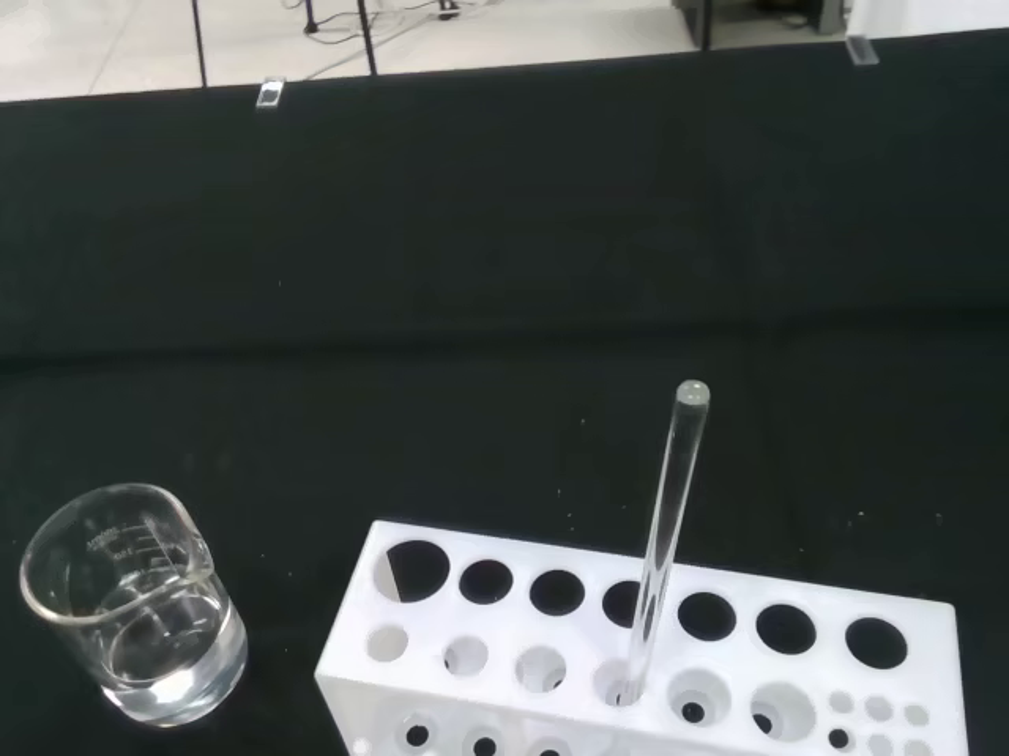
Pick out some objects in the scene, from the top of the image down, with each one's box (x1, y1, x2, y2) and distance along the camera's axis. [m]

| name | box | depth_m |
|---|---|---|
| glass stirring rod | [613, 380, 711, 706] | 0.223 |
| glass beaker | [19, 484, 248, 728] | 0.440 |
| white test tube rack | [315, 521, 968, 756] | 0.359 |

